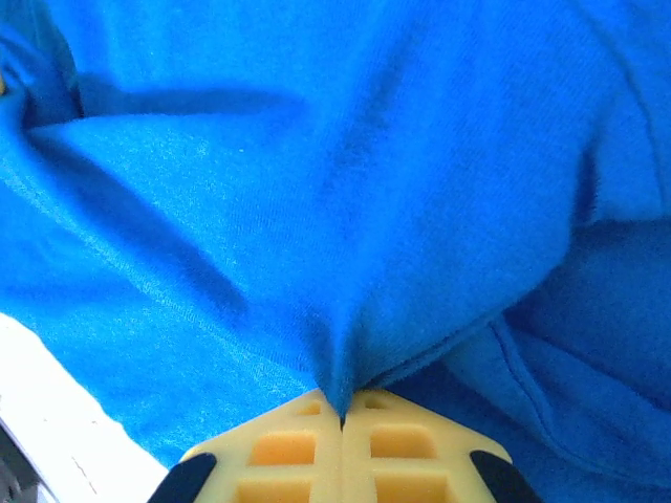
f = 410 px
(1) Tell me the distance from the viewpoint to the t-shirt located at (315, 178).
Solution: 3 in
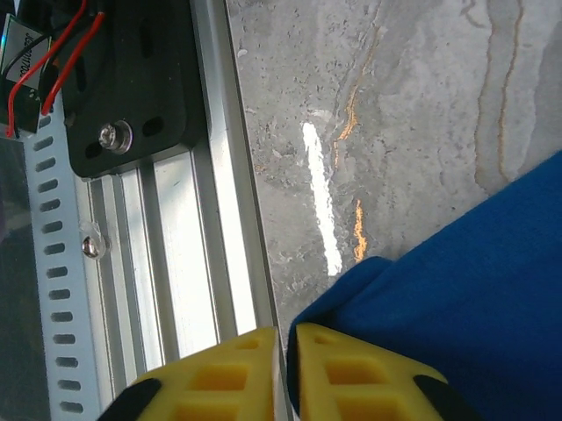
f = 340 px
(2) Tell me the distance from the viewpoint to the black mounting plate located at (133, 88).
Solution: 5 in
